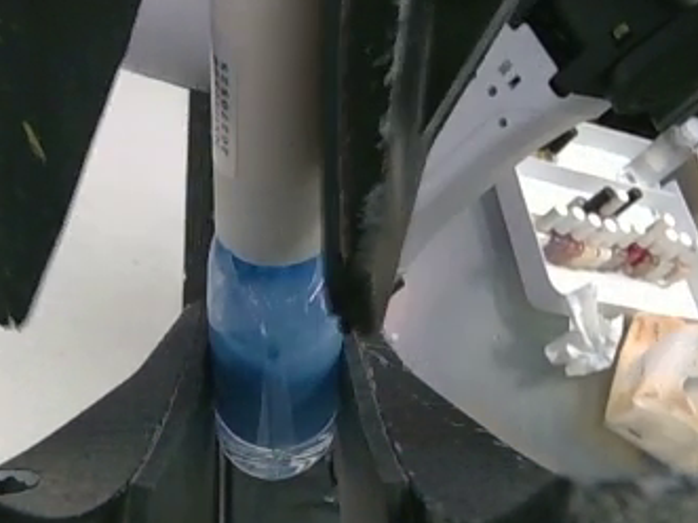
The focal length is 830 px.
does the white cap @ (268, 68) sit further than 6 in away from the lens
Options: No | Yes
No
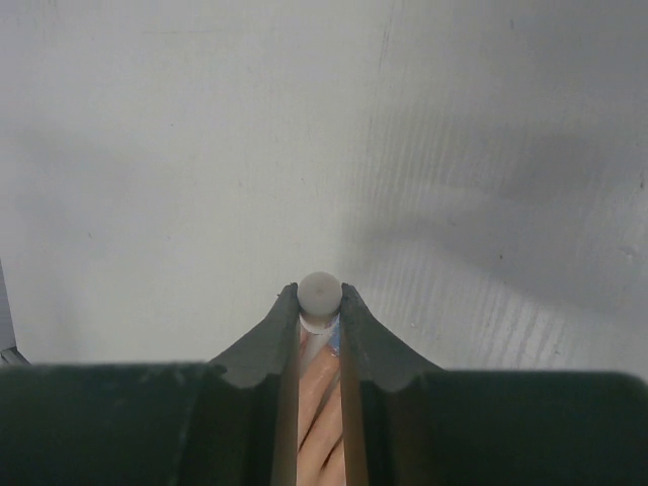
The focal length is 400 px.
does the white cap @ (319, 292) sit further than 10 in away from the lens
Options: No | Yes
No
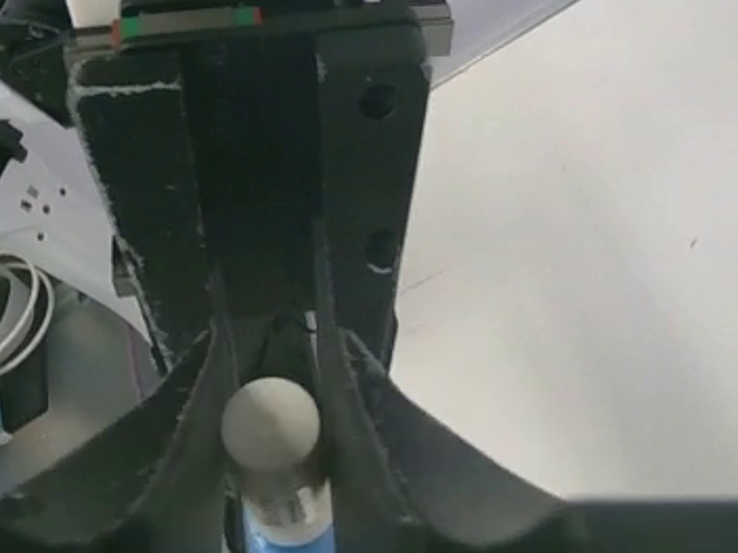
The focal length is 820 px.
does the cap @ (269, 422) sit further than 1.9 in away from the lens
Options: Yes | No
Yes
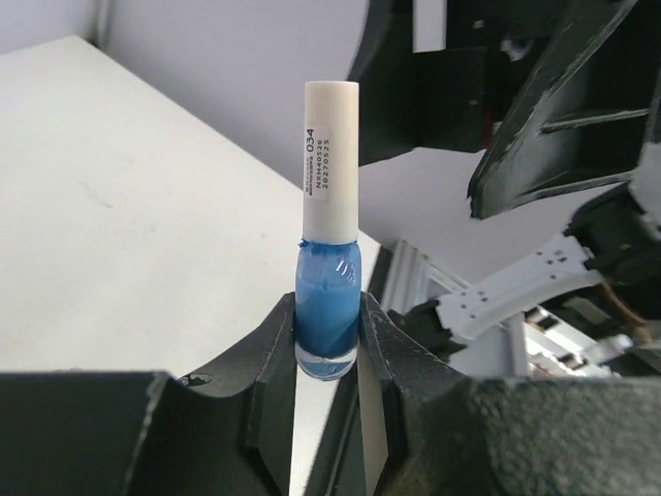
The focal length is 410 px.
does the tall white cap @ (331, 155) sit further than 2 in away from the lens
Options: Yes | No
Yes
